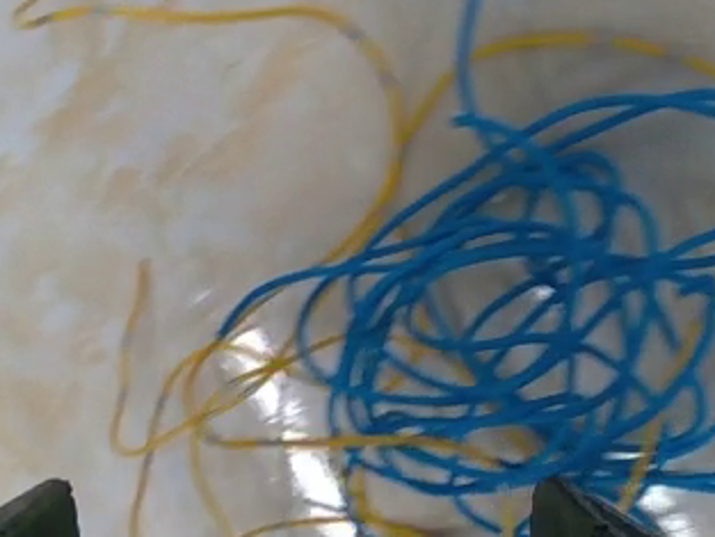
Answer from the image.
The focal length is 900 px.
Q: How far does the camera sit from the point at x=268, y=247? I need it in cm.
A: Looks like 20.6 centimeters.
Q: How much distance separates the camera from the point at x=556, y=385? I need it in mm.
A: Maybe 185 millimeters.
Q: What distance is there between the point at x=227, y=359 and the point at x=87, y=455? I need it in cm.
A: I get 5.6 centimeters.
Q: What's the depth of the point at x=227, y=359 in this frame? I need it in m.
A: 0.216 meters.
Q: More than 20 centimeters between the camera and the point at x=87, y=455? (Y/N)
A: Y.
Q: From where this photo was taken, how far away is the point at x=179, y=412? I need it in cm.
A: Depth: 22.4 centimeters.
